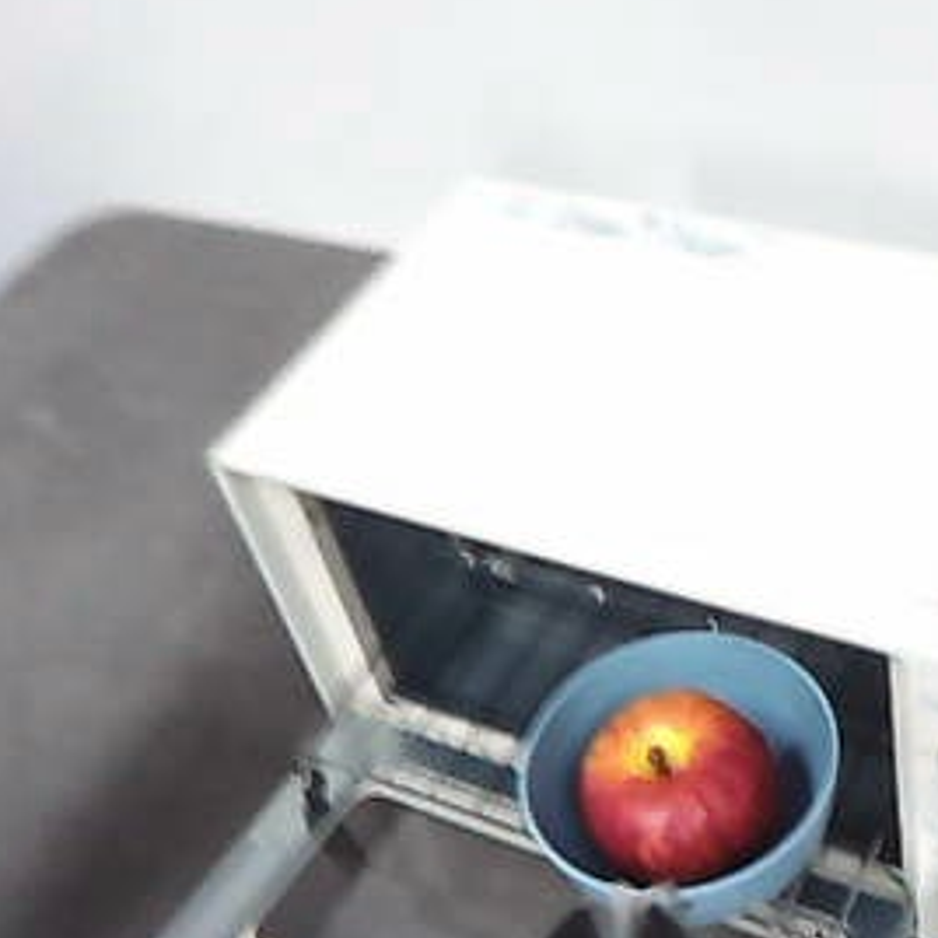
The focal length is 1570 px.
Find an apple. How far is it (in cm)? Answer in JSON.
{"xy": [680, 778], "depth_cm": 55.7}
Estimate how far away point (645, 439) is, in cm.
59.0
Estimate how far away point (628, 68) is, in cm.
86.8
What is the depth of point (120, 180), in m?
1.111
